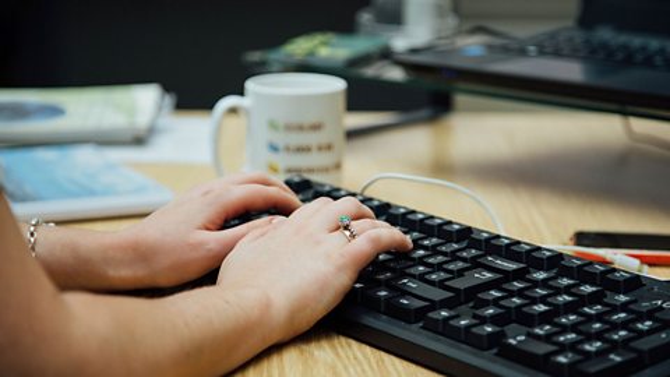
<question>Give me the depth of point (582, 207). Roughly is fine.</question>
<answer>About 57 in.</answer>
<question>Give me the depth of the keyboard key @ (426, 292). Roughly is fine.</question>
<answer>About 43 in.</answer>
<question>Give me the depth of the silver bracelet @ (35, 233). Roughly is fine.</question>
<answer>About 48 in.</answer>
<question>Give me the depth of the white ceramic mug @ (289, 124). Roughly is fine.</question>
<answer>About 56 in.</answer>
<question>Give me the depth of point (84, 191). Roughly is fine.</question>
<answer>About 57 in.</answer>
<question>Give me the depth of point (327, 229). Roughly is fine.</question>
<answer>About 45 in.</answer>
